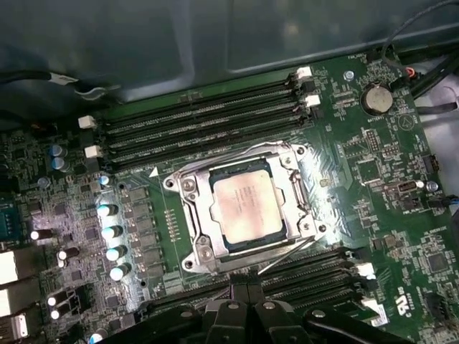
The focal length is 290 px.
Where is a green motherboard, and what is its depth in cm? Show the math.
Location: (378, 261)
Edges: (40, 276), (441, 190)
Apparent size = √((441 − 40)² + (276 − 190)²) = 410 px
Real size ≈ 28.3 cm
Depth = focal length × real size / apparent size = 290 × 28.3 / 410 = 20.0 cm
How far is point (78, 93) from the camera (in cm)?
17.4
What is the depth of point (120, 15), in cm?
12.4
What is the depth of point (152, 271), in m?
0.180
